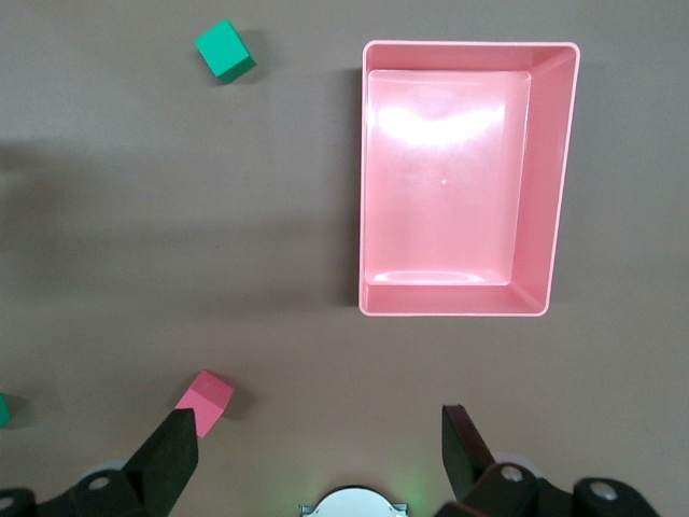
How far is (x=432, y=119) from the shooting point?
564mm

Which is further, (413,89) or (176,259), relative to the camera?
(176,259)

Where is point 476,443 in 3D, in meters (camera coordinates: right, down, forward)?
(0.037, 0.053, 0.120)

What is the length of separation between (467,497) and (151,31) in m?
0.633

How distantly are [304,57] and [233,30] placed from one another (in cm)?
9.6

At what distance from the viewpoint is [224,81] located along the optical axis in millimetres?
552

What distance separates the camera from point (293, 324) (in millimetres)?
638

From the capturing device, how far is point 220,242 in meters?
0.607

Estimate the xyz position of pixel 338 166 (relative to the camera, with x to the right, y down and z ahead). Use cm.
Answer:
(-1.2, -13.0, 58.0)

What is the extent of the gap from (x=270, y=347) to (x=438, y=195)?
13.43 inches

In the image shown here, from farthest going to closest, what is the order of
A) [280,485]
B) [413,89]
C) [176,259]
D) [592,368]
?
[280,485], [592,368], [176,259], [413,89]

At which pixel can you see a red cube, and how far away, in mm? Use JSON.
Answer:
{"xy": [206, 399], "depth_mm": 605}

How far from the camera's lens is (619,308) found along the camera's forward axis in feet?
2.065

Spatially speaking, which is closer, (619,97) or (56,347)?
(619,97)

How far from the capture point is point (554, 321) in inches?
25.00

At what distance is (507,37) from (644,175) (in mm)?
273

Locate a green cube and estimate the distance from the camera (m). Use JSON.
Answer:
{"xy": [223, 51], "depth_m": 0.498}

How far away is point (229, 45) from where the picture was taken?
49.7cm

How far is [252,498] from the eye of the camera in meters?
0.719

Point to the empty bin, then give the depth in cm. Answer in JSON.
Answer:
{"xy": [463, 308], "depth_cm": 55.2}
